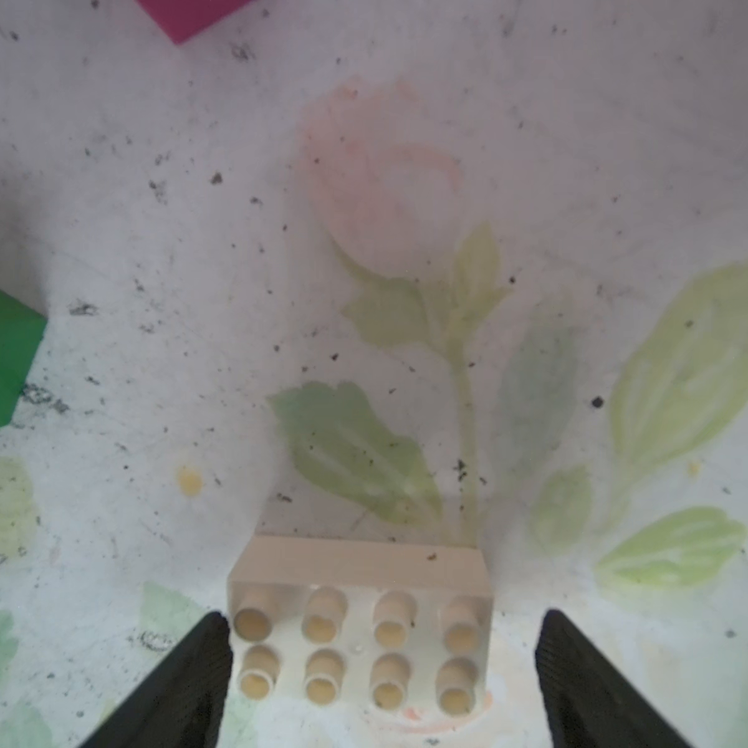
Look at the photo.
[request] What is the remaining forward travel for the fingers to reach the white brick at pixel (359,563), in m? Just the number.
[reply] 0.014
